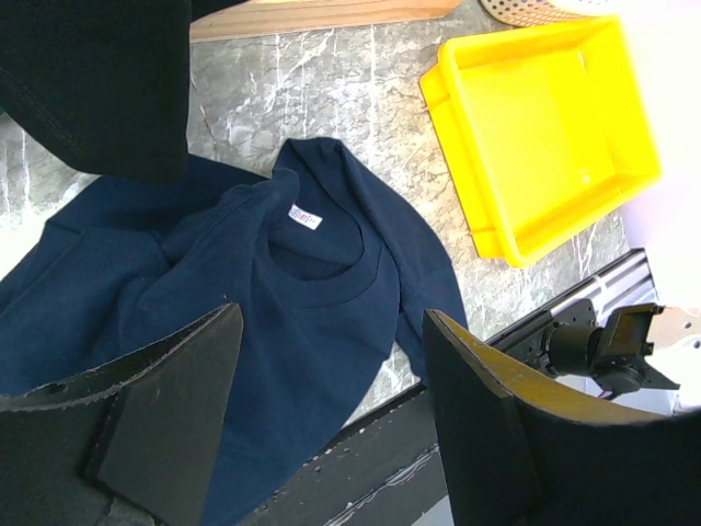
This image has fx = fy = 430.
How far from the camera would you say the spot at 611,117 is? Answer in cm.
Approx. 64.4 centimetres
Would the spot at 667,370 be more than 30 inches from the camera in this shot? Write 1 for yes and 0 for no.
0
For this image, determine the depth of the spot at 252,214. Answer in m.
Approx. 0.244 metres
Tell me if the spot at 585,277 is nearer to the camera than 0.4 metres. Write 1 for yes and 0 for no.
0
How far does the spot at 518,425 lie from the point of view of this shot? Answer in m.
Approx. 0.067 metres
